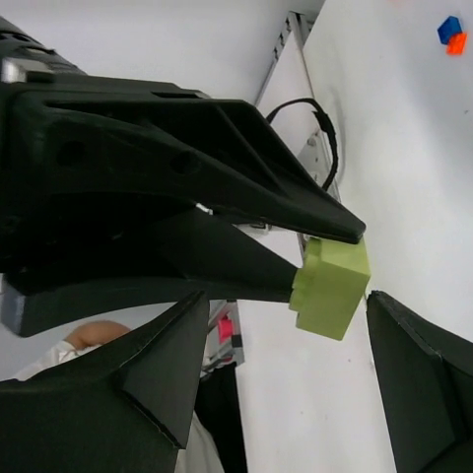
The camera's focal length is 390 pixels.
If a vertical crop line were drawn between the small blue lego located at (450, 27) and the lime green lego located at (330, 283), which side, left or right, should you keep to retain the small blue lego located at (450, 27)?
Right

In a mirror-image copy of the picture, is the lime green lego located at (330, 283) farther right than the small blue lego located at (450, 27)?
Yes

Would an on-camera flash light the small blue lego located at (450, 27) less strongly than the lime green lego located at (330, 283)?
Yes

